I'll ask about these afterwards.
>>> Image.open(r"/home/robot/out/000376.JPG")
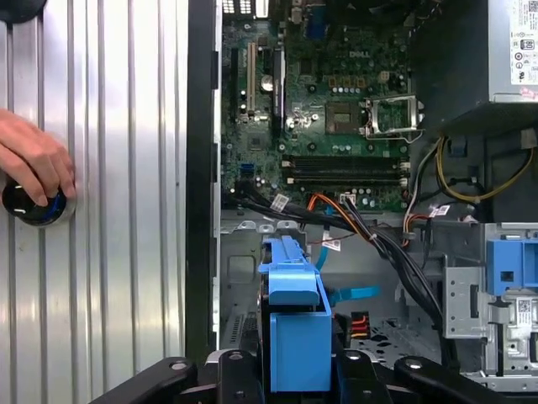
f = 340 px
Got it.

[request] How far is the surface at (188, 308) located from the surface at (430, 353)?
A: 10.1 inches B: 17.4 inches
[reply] A
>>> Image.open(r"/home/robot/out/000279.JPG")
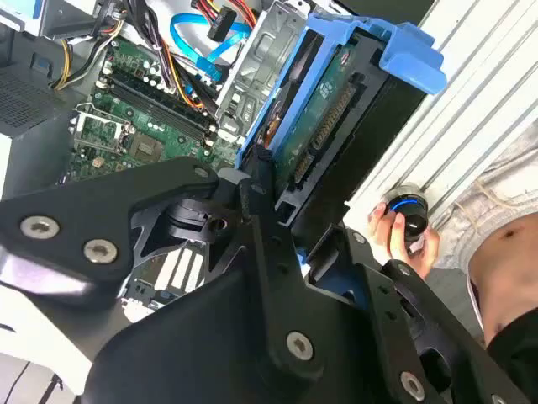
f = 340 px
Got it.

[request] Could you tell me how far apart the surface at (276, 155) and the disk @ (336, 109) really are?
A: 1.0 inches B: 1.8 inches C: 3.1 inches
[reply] B
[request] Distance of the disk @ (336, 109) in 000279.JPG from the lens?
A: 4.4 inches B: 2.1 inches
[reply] A
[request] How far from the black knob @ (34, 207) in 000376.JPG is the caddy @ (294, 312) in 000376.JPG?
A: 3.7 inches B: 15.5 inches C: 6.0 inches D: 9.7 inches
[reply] B
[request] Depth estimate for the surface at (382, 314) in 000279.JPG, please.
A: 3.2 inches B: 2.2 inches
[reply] A
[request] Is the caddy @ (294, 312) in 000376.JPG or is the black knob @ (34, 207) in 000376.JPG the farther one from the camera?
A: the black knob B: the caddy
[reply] A
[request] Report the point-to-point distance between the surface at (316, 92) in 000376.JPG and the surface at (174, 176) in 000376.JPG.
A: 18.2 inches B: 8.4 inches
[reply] B
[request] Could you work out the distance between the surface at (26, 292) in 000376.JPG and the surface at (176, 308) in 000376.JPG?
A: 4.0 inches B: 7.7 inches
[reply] B
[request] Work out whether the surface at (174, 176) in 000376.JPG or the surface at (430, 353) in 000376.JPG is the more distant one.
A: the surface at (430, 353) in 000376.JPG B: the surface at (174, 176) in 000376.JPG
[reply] B
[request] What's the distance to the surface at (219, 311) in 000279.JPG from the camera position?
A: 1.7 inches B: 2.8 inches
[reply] B
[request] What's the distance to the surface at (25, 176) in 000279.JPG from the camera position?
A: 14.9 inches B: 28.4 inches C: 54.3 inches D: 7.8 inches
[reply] A
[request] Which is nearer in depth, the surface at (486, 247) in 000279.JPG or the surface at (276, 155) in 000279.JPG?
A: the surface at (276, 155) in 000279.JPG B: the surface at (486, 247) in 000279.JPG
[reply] A
